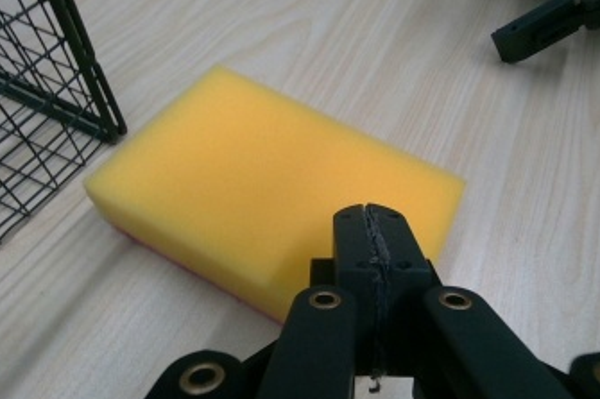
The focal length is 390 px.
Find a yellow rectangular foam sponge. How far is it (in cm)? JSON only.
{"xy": [231, 179], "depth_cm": 12.5}
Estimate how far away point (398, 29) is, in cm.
23.3
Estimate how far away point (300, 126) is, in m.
0.141
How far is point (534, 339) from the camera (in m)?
0.144
